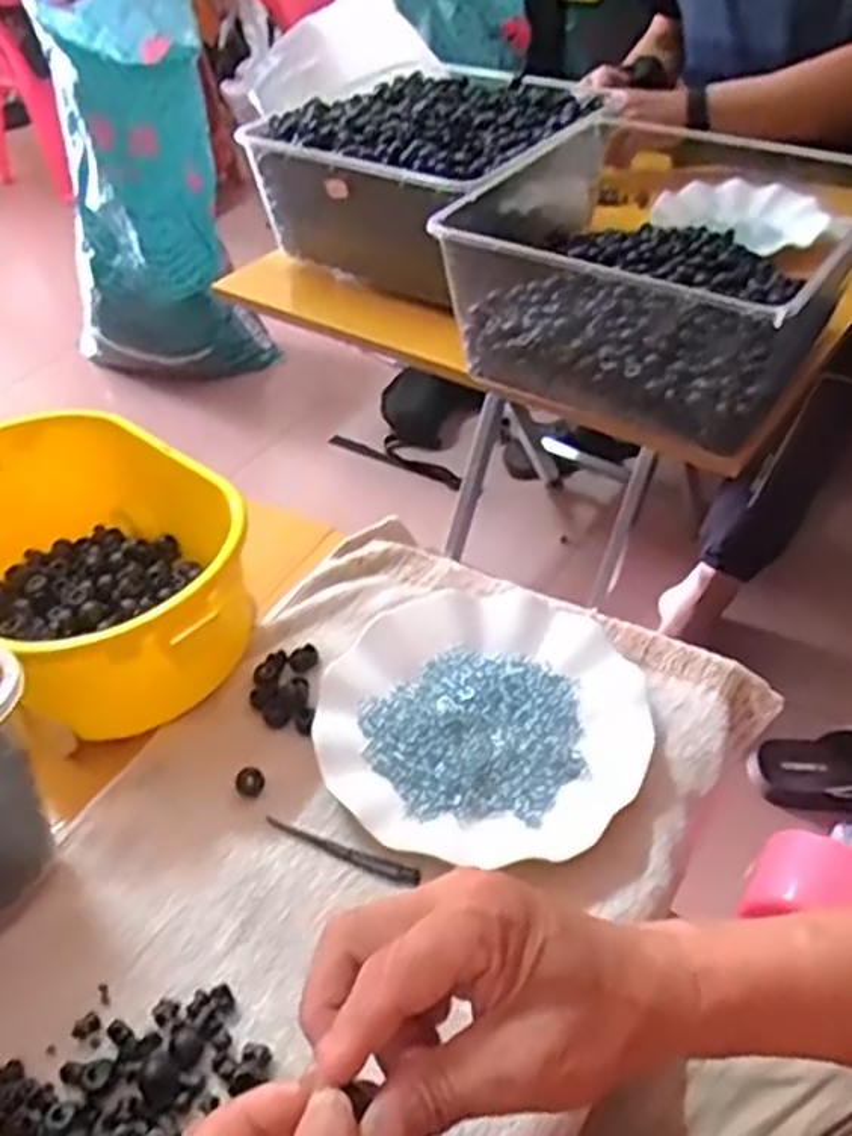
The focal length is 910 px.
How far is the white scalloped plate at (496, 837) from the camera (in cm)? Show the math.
Opposite edges: (312, 734), (655, 734)
Real size: about 19.5 cm
Size in pixels = 655 - 312 = 343 px
Distance = focal length * real size / size in pixels = 910 * 19.5 / 343 = 51.7 cm
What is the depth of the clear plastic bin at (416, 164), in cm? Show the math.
Opposite edges: (241, 128), (568, 128)
Real size: about 34.1 cm
Size in pixels = 568 - 241 = 327 px
Distance = focal length * real size / size in pixels = 910 * 34.1 / 327 = 94.9 cm
